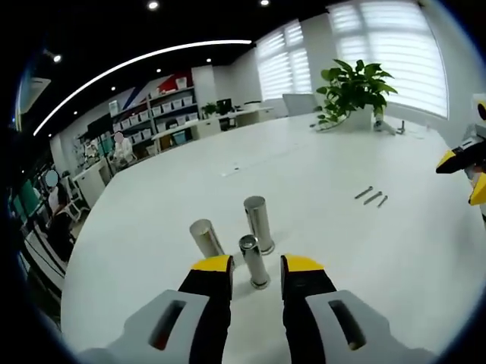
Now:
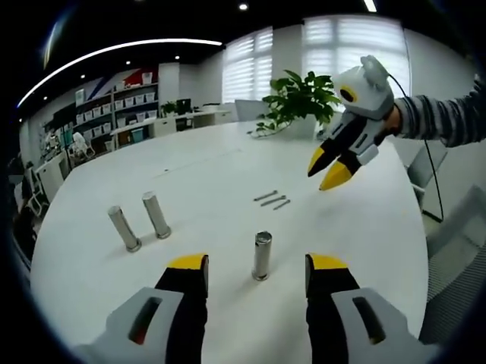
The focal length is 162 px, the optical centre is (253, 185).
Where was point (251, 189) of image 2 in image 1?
[346, 186]
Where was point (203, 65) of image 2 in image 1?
[237, 65]
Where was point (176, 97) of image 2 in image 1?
[215, 98]
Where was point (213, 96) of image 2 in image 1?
[252, 94]
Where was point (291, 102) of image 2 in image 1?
[347, 93]
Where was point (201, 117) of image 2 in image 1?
[244, 115]
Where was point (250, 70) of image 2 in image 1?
[287, 64]
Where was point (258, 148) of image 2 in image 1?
[326, 141]
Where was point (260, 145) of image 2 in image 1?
[328, 139]
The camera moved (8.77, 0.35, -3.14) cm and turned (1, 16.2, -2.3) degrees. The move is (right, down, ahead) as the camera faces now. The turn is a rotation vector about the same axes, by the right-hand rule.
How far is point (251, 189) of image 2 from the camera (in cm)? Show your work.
Same point in image 1: (346, 186)
Lens distortion: too large to triangulate
Depth by eye ≈ 31.1 cm
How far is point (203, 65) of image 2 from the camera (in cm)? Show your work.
Same point in image 1: (237, 65)
Lens distortion: too large to triangulate
Depth by eye ≈ 398.2 cm
